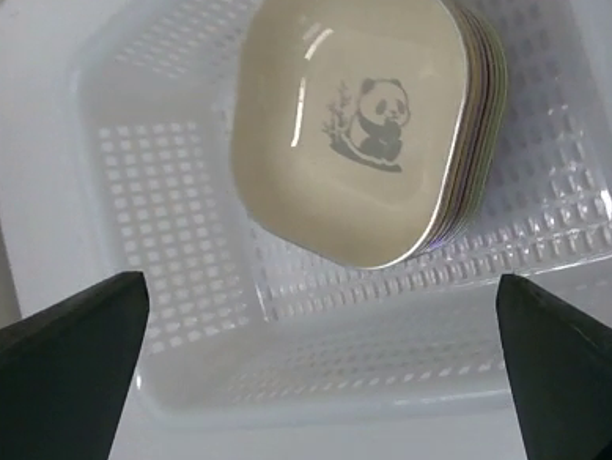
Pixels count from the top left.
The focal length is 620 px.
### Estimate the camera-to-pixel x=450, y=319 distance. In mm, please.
370 millimeters.

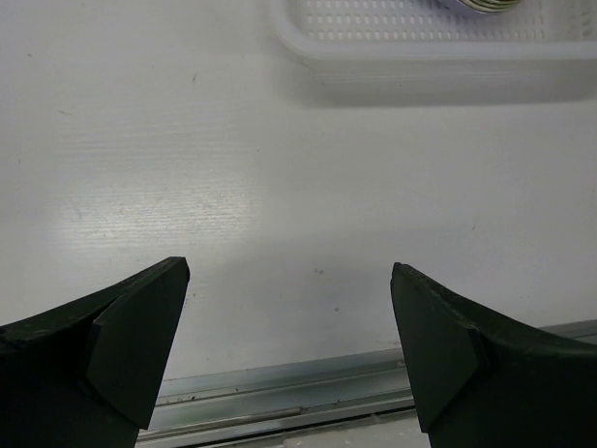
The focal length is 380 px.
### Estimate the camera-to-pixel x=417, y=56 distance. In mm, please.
268 millimeters.

